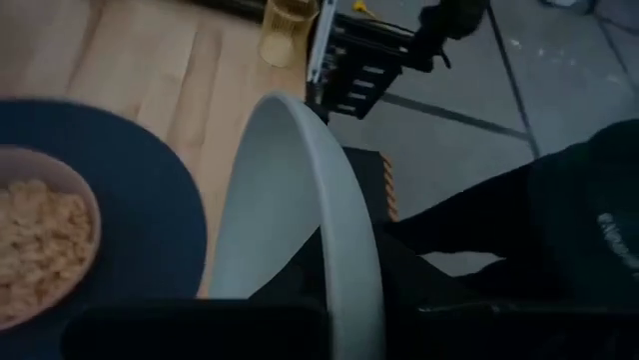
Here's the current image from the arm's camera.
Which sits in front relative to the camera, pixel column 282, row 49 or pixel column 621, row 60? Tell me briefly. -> Closer: pixel column 282, row 49
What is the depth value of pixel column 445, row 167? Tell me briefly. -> Maybe 1.86 metres.
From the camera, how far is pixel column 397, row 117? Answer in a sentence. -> It's 1.89 metres away.
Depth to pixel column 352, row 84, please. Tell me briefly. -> About 0.73 metres from the camera.
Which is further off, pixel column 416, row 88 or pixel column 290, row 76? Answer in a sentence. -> Pixel column 416, row 88, it's more distant.
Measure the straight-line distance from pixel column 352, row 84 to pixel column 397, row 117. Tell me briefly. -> Best guess: 1.23 metres.
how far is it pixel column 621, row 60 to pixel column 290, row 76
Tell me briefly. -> Straight line: 4.43 metres.
